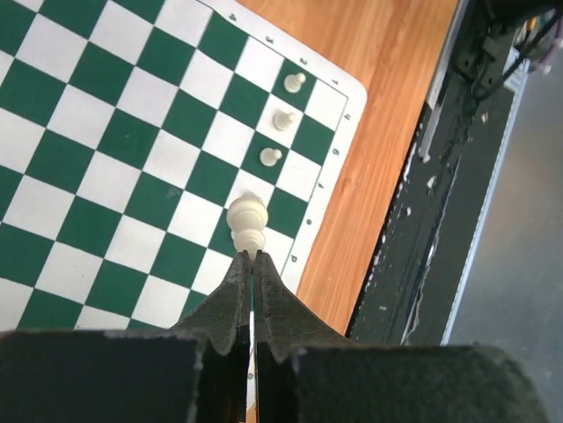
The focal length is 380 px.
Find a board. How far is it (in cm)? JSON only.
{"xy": [75, 114], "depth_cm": 28.4}
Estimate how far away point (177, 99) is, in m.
0.311
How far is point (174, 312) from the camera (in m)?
0.315
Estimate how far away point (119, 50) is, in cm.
29.5
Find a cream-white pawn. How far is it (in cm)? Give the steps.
Pixel: (245, 211)
Opposite edges: (229, 226), (265, 226)
Size in pixels = 265 − 229 = 36 px
True size ≈ 1.6 cm
Depth = focal length × true size ÷ size in pixels = 380 × 1.6 ÷ 36 = 16.9 cm
